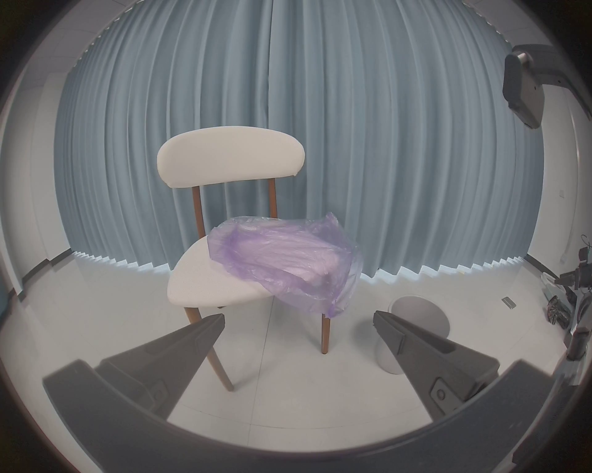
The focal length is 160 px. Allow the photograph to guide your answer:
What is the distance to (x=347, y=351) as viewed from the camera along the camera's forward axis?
1.738ft

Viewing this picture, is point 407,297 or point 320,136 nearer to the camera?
point 407,297

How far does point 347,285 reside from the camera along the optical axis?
318mm

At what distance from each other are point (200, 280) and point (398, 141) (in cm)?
99.2

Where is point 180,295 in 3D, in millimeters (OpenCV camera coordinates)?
(-213, 108, 246)

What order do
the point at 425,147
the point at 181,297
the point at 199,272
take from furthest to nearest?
the point at 425,147 > the point at 199,272 > the point at 181,297

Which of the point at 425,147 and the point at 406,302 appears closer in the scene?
the point at 406,302

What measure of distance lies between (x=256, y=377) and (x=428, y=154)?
1.306 m

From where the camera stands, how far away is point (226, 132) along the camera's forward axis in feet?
1.447

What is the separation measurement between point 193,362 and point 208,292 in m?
0.228

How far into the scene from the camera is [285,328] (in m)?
0.637

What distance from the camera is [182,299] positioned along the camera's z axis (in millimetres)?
242

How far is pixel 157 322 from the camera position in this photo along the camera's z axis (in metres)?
0.585

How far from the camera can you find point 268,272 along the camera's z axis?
10.47 inches

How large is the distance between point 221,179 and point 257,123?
0.329m

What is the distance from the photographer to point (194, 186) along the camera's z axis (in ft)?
1.511

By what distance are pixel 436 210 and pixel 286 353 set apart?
3.460ft

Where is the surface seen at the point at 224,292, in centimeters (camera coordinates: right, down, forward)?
(-12.6, 9.7, 25.9)

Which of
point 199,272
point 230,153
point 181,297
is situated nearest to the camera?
point 181,297

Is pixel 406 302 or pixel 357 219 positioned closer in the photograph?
pixel 406 302

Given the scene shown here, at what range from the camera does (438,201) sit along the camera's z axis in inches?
27.78

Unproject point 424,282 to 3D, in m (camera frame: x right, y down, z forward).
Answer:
(0.840, 0.296, 0.848)

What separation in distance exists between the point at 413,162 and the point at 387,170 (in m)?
0.171
